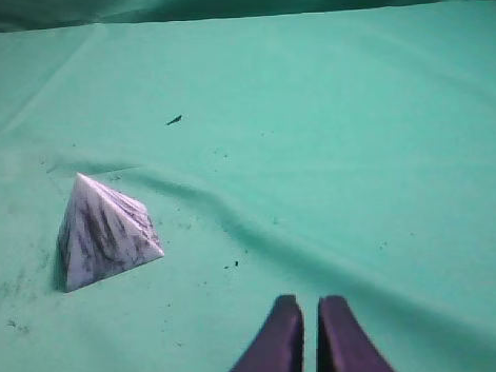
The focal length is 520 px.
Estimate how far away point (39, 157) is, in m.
0.44
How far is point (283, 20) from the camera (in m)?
0.65
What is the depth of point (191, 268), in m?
0.33
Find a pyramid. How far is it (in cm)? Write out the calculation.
Pixel: (107, 238)
Edges: (79, 174), (116, 273)
Size in pixels = sqrt((116 - 79)**2 + (273 - 174)**2) = 106 px
Real size ~ 6.6 cm
Distance from the camera = focal length * real size / size in pixels = 520 * 6.6 / 106 = 32.4 cm
